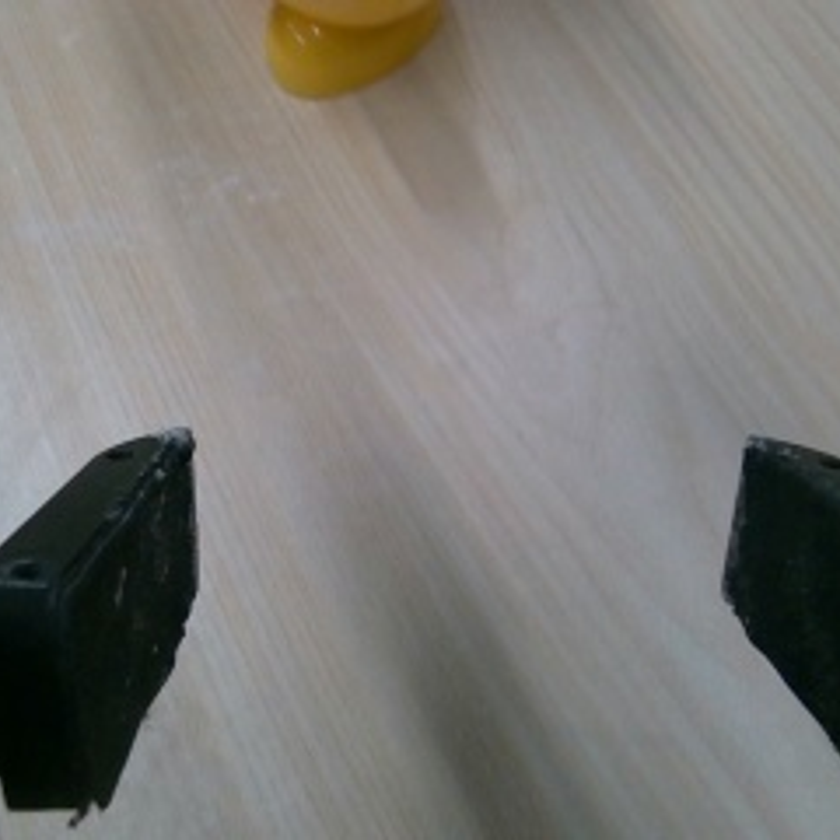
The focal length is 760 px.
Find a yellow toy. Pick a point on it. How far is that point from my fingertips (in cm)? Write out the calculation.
Where the fingertips would meet: pixel (447, 463), depth ~ 11.2 cm
Yellow toy: pixel (341, 43), depth ~ 18.3 cm
Forward = object depth - fingertip depth = 18.3 - 11.2 = 7.1 cm
Right of the fingertips ~ -2.0 cm
Down from the fingertips ~ -9.7 cm
Total distance = sqrt(forward**2 + right**2 + down**2) = sqrt(7.1**2 + (-2.0)**2 + (-9.7)**2) = 12.2 cm
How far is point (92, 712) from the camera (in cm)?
6.9
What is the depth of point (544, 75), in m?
0.201
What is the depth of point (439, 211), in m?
0.190
